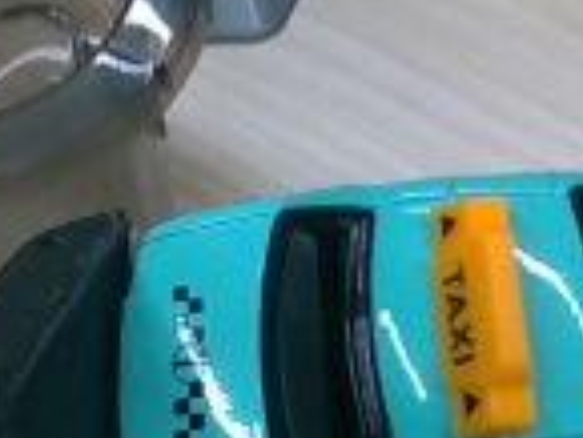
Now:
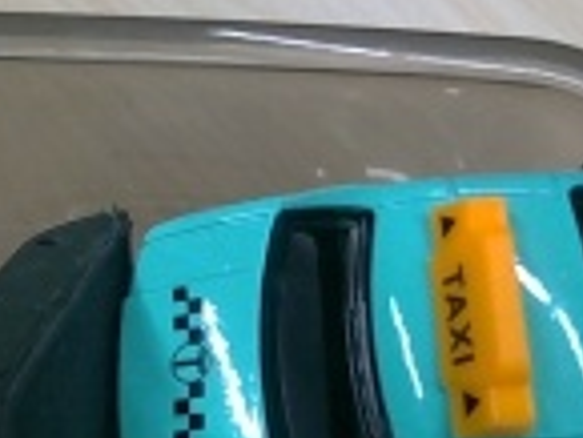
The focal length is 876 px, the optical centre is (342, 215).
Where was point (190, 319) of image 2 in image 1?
moved
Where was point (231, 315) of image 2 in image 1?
moved
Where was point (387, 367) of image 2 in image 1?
moved
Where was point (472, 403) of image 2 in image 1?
on the gripper
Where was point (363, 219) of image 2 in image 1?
on the gripper
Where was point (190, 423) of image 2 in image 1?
moved
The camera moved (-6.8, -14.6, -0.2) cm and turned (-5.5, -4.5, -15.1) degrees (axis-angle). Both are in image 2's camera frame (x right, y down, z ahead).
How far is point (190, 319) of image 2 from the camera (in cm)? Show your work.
Match in image 1: it moved, so can't triangulate
Depth: about 8.1 cm
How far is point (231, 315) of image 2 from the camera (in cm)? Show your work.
Match in image 1: it moved, so can't triangulate
Depth: about 7.9 cm
